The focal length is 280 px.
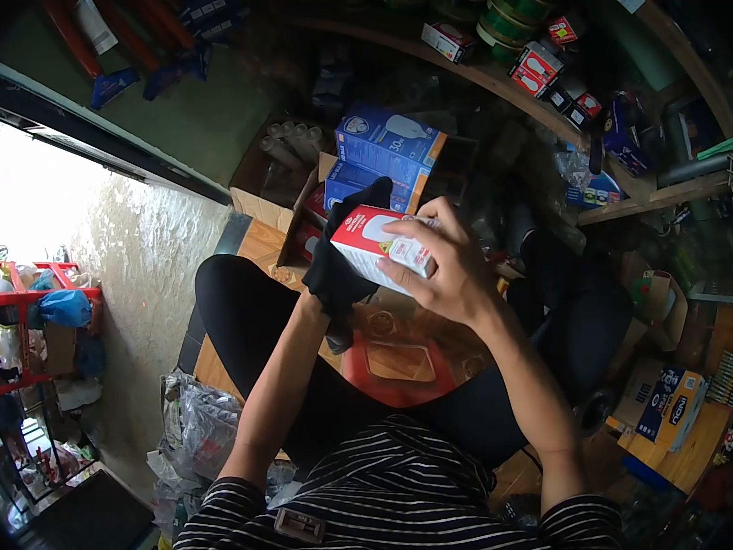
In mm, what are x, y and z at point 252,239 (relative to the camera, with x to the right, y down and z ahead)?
(-417, -133, 971)

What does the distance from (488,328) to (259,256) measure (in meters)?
0.90

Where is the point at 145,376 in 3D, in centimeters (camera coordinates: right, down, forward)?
(-111.9, 50.6, 102.8)

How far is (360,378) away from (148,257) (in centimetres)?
113.1

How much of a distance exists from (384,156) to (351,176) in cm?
9.8

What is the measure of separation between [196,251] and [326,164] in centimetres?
72.5

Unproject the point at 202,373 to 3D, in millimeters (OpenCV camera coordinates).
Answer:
(-670, 399, 964)

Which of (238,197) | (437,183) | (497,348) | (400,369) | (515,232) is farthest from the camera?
(400,369)

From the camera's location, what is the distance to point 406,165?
494 millimetres

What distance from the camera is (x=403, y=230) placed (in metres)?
0.29

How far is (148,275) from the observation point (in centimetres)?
100.1

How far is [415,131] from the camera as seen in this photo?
48.4cm

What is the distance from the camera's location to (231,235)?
97.5cm

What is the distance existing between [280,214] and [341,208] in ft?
1.51

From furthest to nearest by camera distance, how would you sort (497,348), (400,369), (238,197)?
(400,369)
(238,197)
(497,348)

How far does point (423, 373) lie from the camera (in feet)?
3.19

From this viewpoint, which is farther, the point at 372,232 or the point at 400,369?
the point at 400,369

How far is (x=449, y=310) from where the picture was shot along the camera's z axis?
28.3cm

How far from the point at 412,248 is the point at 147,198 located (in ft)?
4.51

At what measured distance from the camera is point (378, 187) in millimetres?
404

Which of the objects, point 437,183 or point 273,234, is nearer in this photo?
point 437,183

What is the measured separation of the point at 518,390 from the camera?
0.926ft

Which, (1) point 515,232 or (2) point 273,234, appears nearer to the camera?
(1) point 515,232
